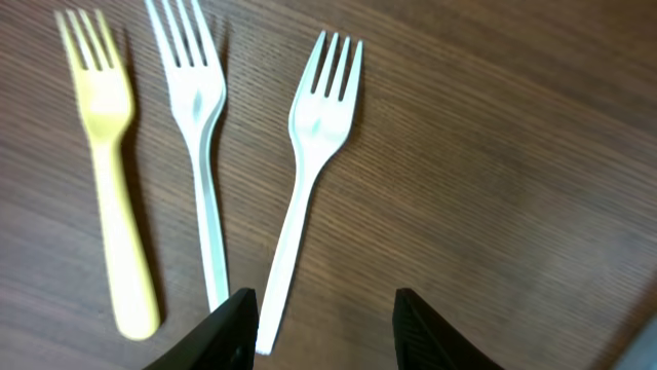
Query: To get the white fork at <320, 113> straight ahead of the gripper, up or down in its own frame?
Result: up
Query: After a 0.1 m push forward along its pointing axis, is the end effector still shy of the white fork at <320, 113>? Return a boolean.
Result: false
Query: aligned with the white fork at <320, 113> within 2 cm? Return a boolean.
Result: false
